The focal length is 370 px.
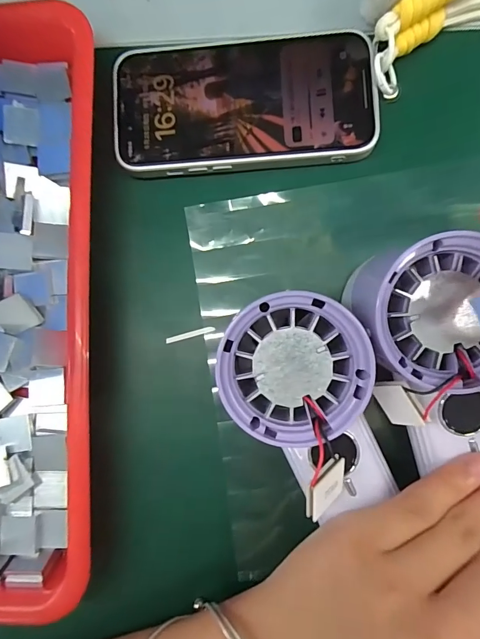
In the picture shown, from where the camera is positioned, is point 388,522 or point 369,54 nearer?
point 388,522

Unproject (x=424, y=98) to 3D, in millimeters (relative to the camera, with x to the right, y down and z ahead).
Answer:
(110, -132, 220)

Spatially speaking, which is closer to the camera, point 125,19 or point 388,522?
point 388,522

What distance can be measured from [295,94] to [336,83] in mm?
24

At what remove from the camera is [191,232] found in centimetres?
22.0

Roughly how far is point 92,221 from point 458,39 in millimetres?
236

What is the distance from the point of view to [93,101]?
0.694ft

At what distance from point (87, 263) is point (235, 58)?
14.7cm

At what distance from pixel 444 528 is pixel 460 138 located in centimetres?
20.7

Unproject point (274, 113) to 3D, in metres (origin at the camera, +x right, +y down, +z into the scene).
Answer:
(0.020, -0.118, 0.211)

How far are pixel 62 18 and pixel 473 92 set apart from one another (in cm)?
24.0

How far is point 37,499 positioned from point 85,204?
0.171 m

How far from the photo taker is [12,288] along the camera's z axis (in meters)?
0.213

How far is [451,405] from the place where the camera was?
163 mm

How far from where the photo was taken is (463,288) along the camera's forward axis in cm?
15.2

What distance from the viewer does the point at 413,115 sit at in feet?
0.724

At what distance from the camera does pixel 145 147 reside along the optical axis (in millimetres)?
217

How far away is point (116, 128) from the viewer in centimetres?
21.9

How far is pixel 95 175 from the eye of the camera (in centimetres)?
20.7

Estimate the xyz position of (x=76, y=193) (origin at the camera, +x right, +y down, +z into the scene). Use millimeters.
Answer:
(-90, -70, 203)

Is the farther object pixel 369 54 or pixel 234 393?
pixel 369 54
